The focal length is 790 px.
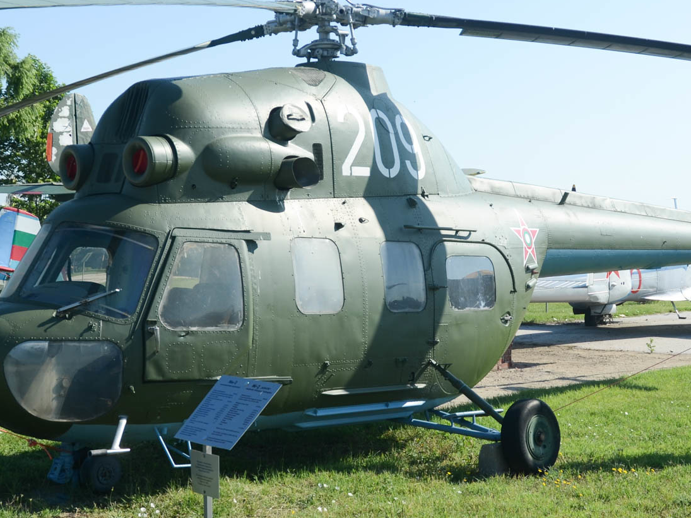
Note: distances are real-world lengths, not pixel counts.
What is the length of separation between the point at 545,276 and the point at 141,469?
5.56m

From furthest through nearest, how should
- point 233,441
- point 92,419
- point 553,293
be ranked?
1. point 553,293
2. point 92,419
3. point 233,441

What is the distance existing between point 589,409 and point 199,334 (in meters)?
6.09

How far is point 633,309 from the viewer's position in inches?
1060

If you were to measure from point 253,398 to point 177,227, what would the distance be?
6.35ft

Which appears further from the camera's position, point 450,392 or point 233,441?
point 450,392

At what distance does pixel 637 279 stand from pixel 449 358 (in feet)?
47.4

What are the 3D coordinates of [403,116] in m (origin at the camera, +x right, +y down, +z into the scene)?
(0.62, -1.52, 8.36)

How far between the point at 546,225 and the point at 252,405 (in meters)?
5.50

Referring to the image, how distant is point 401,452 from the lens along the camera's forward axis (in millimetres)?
8390

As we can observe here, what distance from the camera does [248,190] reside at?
7.05 metres

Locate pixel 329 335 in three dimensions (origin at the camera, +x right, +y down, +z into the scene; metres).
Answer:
(-0.15, 0.69, 7.13)

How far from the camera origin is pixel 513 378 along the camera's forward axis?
44.7 feet

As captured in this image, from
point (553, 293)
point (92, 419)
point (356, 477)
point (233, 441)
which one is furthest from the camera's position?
point (553, 293)

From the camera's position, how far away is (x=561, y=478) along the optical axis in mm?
7286

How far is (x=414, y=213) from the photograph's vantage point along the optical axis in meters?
7.97

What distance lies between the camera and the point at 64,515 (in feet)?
20.9

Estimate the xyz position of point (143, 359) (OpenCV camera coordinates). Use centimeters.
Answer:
(-159, 80, 632)

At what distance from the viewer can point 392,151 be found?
8.04 metres

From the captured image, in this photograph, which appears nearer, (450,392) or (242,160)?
(242,160)

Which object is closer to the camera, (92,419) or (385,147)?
(92,419)

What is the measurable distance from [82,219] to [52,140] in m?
4.85

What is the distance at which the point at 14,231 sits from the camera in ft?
73.9
